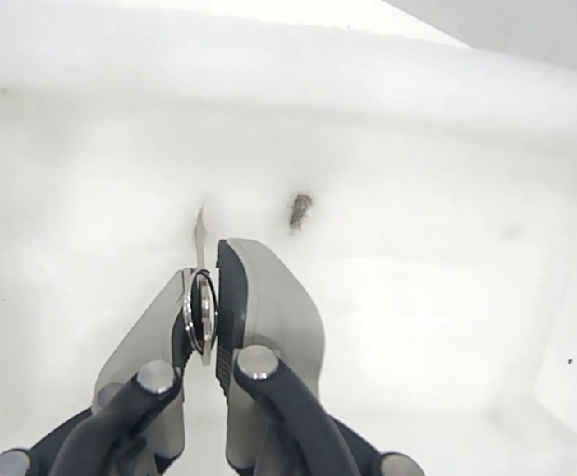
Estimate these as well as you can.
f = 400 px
The point at (245, 212) appears at a camera distance of 6 inches.
Relative to the camera, the point at (43, 355) sits at a depth of 6 inches.
The point at (498, 155) has a depth from the camera of 7 inches.
